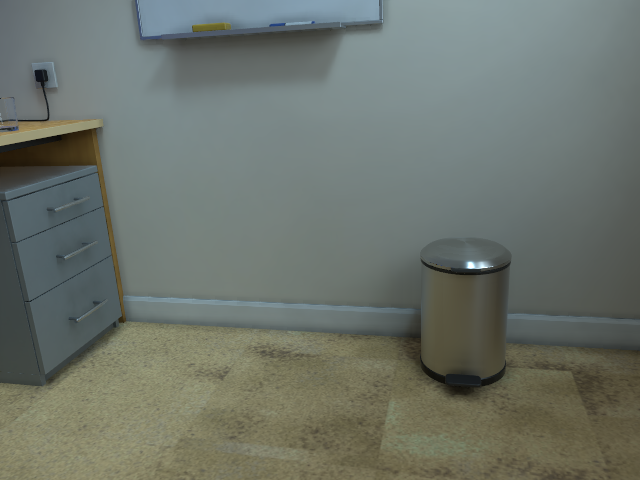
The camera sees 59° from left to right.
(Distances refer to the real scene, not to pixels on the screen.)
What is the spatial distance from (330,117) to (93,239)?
2.942 feet

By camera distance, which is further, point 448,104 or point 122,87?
point 122,87

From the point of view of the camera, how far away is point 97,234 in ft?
6.298

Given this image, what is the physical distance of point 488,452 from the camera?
1.314 m

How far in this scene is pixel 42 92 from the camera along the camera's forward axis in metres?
1.932

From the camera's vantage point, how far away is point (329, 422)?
1457 mm

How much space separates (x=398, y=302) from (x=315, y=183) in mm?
481

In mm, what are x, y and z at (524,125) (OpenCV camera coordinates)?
(589, -330, 1618)

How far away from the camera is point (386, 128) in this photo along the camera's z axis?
1.708 meters

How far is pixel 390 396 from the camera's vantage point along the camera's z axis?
1.556 metres

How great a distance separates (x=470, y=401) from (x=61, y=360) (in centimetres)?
123.6

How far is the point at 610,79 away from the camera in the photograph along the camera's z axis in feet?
5.033

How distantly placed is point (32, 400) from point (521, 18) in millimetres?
1753

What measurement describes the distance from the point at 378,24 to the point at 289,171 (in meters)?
0.520

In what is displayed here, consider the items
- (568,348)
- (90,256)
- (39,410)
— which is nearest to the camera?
(39,410)

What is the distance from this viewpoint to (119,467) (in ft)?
4.366

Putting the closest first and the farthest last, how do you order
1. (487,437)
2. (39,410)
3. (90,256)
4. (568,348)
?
(487,437), (39,410), (568,348), (90,256)

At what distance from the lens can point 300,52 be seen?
169.8 centimetres

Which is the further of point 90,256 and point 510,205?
point 90,256

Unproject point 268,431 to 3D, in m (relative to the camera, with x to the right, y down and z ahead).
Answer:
(-0.131, 0.488, 1.434)

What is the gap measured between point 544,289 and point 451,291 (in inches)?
16.52

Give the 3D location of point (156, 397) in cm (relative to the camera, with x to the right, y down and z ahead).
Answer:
(-46.9, 45.1, 161.2)

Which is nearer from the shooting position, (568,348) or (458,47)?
(458,47)
